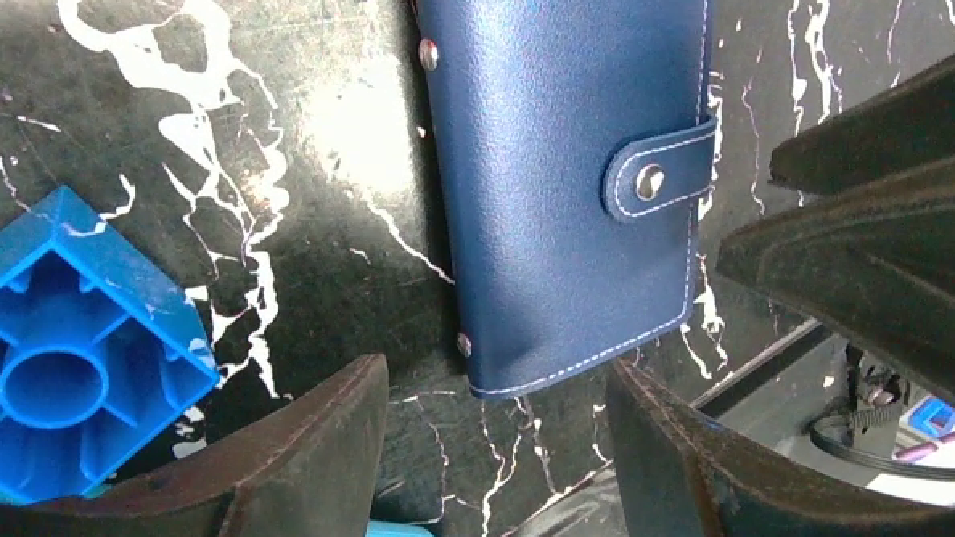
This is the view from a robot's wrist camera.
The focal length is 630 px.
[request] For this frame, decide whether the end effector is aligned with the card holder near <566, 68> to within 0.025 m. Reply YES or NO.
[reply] NO.
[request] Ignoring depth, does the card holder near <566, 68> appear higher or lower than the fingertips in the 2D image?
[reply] Higher.
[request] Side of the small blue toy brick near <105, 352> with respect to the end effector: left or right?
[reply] Left.
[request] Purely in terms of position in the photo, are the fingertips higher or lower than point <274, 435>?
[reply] Higher.
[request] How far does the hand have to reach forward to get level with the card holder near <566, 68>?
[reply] 49 mm.
